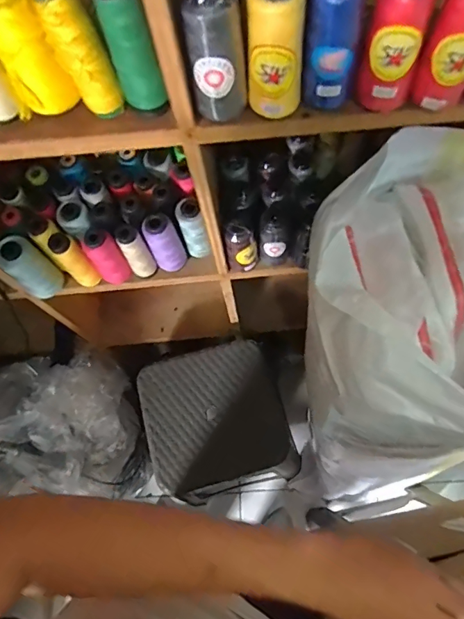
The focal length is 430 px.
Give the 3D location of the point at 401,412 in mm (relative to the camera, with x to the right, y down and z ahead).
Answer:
(171, 104, 410)

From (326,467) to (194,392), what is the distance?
34.3 cm

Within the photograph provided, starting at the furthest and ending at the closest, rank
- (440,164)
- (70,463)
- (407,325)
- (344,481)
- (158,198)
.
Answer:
(344,481) → (70,463) → (158,198) → (440,164) → (407,325)

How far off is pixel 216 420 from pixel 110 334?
0.355 m

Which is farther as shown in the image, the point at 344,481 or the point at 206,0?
the point at 344,481

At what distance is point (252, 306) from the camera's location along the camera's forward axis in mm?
1059

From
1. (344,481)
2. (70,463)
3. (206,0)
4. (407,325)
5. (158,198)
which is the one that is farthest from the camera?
(344,481)

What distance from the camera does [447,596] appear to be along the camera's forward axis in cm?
30.8

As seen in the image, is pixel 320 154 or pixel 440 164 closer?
pixel 440 164

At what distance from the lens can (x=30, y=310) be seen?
95.4cm

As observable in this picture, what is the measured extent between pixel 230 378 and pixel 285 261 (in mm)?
291

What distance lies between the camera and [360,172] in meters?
0.541

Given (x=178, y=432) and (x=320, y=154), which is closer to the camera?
(x=320, y=154)

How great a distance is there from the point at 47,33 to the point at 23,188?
14.18 inches

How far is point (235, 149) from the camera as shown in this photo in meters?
0.678

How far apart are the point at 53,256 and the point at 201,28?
411 mm

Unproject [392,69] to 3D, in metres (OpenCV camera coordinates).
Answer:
(0.143, -0.210, 0.387)

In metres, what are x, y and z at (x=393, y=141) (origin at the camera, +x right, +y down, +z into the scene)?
(0.190, -0.194, 0.505)

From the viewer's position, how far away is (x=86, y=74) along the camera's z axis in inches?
16.20

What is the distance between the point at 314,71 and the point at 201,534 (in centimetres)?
40.6

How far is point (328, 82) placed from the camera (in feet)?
1.334

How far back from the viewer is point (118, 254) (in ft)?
2.243

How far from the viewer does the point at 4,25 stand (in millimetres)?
380
